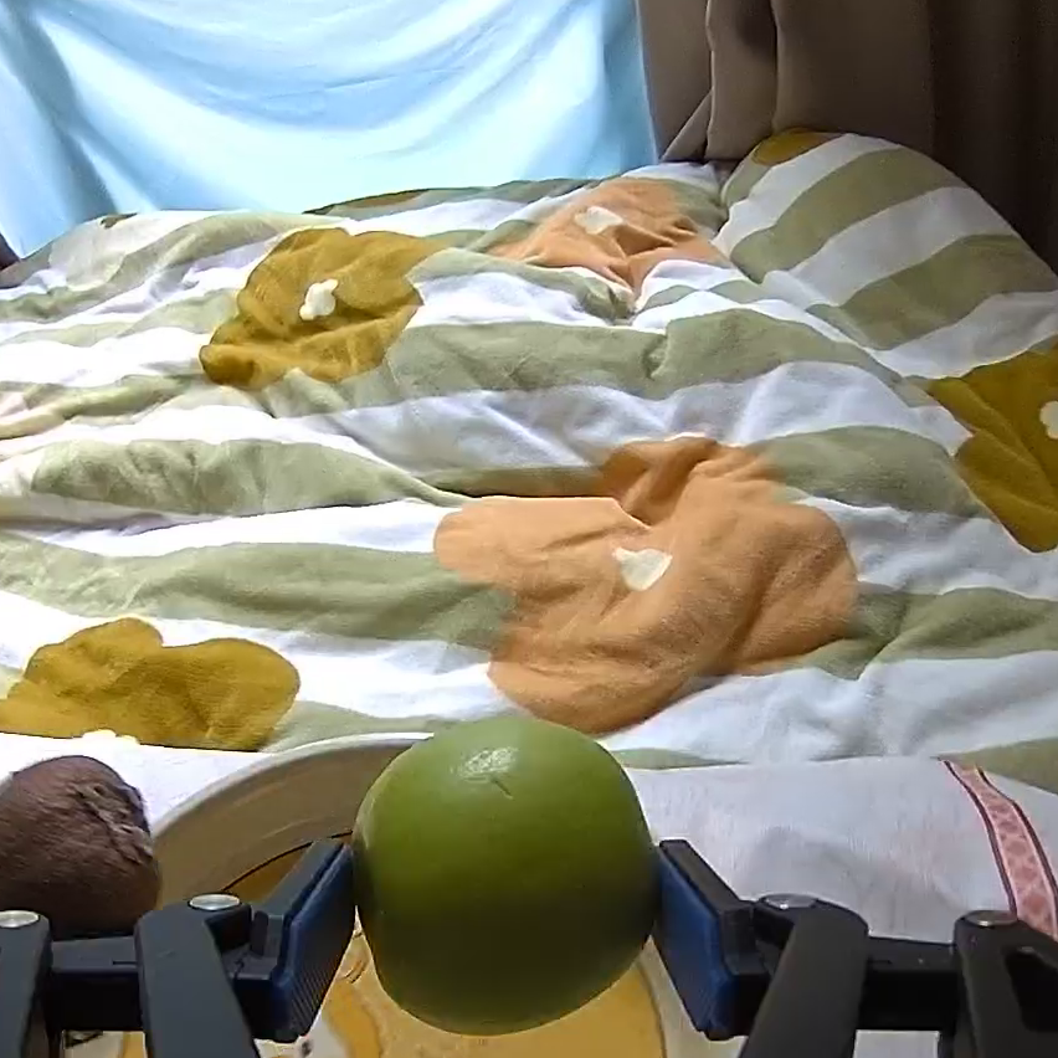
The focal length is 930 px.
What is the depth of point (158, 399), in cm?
87.8
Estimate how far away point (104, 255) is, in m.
1.115
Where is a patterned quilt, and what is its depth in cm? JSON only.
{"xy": [766, 457], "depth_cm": 64.5}
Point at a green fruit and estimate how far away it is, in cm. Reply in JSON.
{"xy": [504, 850], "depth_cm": 12.1}
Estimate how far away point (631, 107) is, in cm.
119.9
